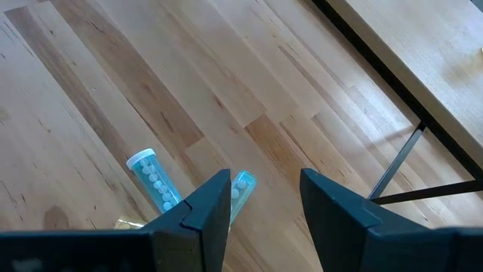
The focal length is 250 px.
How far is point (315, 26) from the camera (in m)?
0.42
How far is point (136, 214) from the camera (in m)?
0.23
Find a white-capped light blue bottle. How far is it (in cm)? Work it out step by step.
Location: (143, 165)
Edge pixels: (145, 187), (165, 172)
Span in the image = sqrt((165 - 145)^2 + (187 - 172)^2) = 25 px
True span: about 2.3 cm
Depth = focal length * true span / span in the image = 250 * 2.3 / 25 = 23.0 cm
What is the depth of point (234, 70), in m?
0.32
